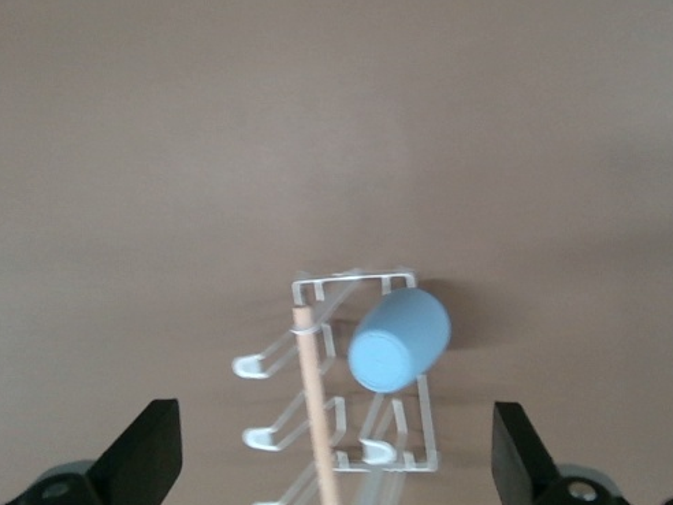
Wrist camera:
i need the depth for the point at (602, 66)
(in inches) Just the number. 19.0
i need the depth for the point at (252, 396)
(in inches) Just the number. 25.8
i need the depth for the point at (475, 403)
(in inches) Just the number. 22.8
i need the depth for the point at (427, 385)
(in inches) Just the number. 23.2
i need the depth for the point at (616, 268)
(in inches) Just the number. 20.2
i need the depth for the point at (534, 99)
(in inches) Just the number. 19.9
